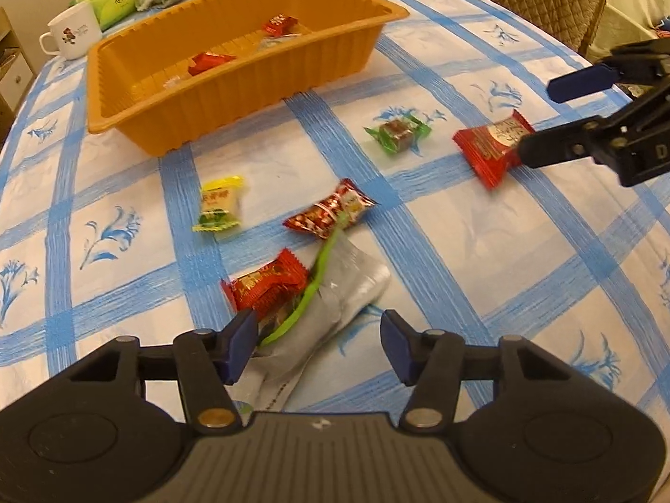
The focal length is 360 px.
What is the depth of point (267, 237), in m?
0.218
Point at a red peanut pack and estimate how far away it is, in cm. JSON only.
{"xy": [330, 215], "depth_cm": 20.5}
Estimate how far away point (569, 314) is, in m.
0.172
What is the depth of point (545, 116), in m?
0.273
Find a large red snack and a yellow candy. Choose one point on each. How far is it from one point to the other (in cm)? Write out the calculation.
Large red snack: pixel (490, 148), depth ≈ 22.0 cm
Yellow candy: pixel (217, 207), depth ≈ 21.9 cm
Difference across the image ≈ 18.7 cm
Depth difference = 22.0 - 21.9 = 0.1 cm
Distance = √(difference across the image² + depth difference²) = √(18.7² + 0.1²) = 18.7 cm
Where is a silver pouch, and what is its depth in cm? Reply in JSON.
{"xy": [330, 304], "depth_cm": 17.7}
